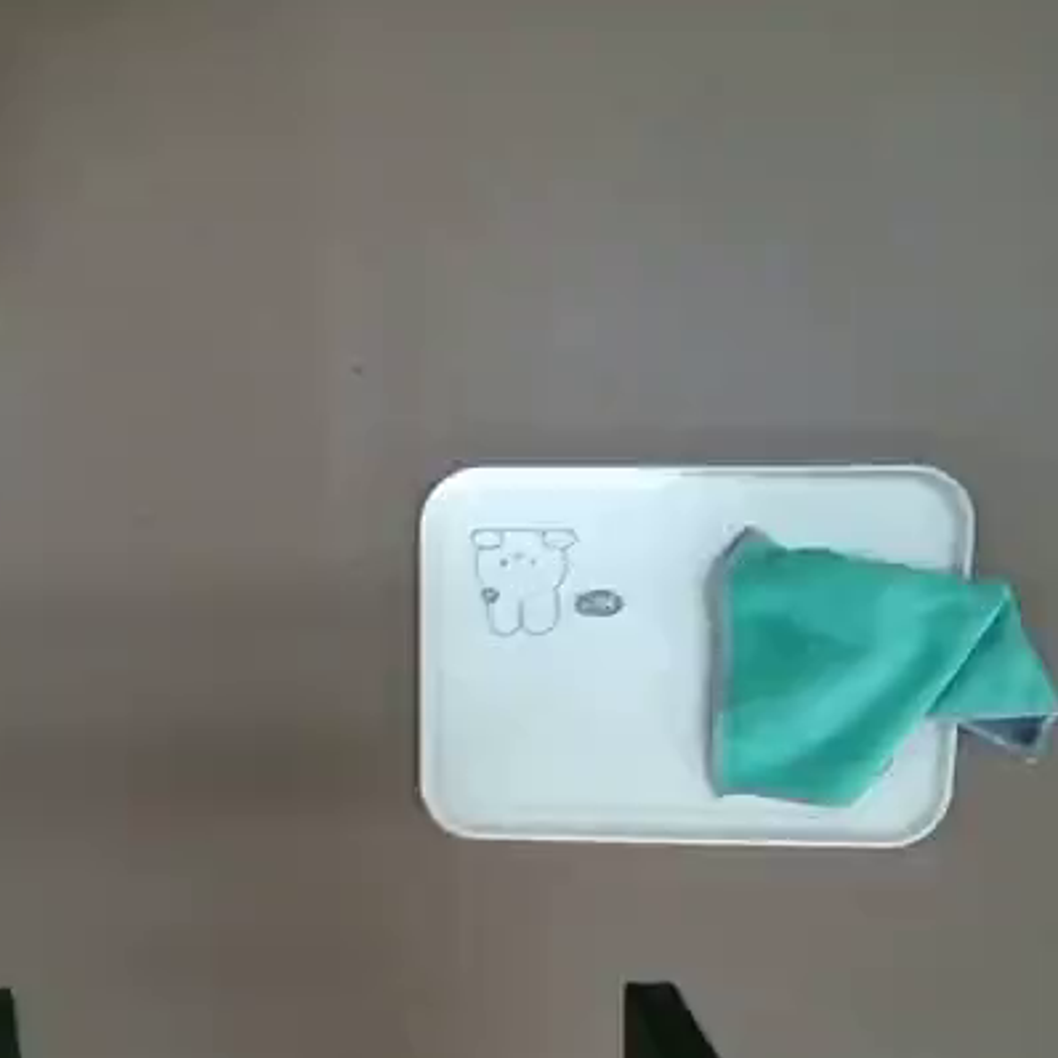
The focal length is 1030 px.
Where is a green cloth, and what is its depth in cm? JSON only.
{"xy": [841, 647], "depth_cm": 55.4}
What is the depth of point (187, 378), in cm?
60.1
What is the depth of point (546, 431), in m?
0.588
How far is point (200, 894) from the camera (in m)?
0.651
